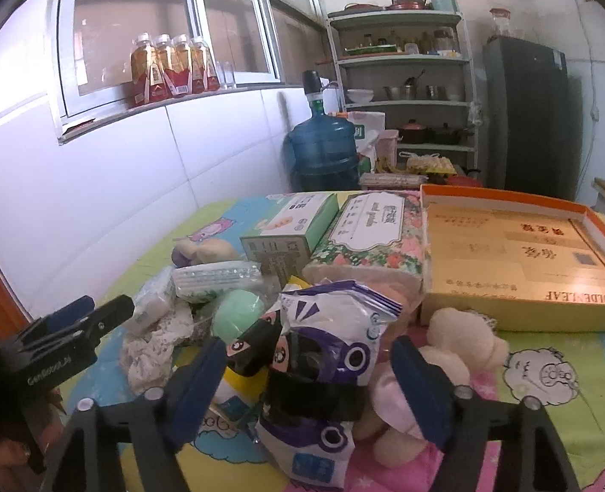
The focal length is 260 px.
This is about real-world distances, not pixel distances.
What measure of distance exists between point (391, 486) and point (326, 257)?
0.512ft

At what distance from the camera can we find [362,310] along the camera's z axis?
12.4cm

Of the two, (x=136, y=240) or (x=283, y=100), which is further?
(x=283, y=100)

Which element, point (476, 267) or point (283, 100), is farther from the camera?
point (283, 100)

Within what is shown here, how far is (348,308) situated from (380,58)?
6.484 ft

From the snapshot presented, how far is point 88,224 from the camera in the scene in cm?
33.3

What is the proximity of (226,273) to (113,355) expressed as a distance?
17.6 centimetres

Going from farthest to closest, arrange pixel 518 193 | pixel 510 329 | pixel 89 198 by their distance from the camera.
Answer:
1. pixel 89 198
2. pixel 518 193
3. pixel 510 329

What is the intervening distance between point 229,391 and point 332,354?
0.070 m

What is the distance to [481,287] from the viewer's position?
0.191 meters

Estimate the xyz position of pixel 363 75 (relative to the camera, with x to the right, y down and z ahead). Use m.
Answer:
(0.489, -1.431, 1.798)

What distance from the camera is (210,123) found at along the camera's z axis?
1.988 ft

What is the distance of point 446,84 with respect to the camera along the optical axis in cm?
157.7

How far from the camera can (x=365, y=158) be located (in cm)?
124.0

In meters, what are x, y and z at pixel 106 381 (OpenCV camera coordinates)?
(-0.202, 0.131, 0.183)

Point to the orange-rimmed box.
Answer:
(603, 231)

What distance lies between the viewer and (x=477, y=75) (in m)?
1.406

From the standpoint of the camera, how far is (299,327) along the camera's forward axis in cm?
12.4
